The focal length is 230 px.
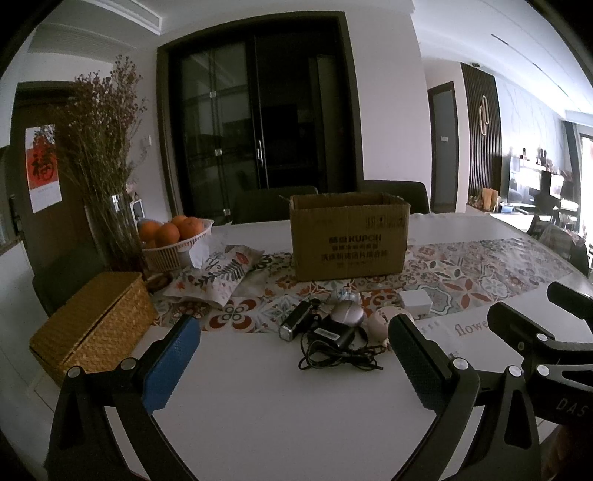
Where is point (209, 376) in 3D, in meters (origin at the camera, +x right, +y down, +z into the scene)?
(-0.116, 0.171, 0.262)

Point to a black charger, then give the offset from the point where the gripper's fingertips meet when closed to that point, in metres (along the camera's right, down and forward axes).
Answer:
(331, 333), offset (0.050, 0.074, 0.155)

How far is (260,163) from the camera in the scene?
164.4cm

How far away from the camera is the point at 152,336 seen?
330 millimetres

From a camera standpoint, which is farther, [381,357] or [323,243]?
[323,243]

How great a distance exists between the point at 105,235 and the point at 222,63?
172.3 centimetres

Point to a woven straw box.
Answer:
[92,322]

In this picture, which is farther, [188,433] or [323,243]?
[323,243]

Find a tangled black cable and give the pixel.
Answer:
(340, 356)

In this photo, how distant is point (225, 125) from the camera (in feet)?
5.016

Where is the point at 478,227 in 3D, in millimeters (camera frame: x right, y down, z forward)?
(701, -91, 655)

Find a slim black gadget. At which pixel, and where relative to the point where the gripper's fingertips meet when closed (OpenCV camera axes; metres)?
[297,320], offset (0.005, 0.067, 0.195)

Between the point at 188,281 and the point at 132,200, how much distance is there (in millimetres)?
1701

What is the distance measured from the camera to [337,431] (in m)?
0.184

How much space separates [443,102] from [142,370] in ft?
12.972

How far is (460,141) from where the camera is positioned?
7.098ft

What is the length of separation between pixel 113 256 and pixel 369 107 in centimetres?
169.1

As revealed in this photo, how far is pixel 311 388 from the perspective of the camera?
24.2 cm

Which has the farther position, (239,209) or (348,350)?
(239,209)

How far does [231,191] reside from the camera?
1.761m

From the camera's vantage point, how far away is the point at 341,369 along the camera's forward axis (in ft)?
0.865

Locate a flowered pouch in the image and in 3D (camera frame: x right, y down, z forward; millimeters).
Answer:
(219, 277), at (-139, 48, 408)
